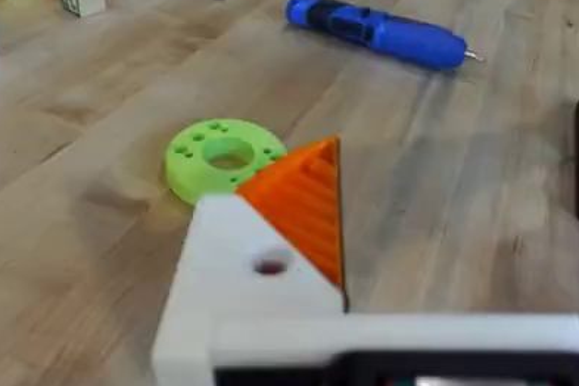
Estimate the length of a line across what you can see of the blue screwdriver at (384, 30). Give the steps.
Actual size ≈ 4.1 cm
Edge pixels: (378, 52), (389, 15)
Size in the image = sqrt((389 - 378)^2 + (52 - 15)^2) = 39 px
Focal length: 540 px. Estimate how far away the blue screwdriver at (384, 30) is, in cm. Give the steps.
Distance from the camera = focal length * actual size / size in the image = 540 * 4.1 / 39 = 56.8 cm
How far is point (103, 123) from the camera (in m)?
0.426
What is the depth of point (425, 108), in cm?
53.0
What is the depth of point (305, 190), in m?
0.159
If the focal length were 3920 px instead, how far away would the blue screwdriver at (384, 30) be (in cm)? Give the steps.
Distance from the camera = focal length * actual size / size in the image = 3920 * 4.1 / 39 = 412.1 cm
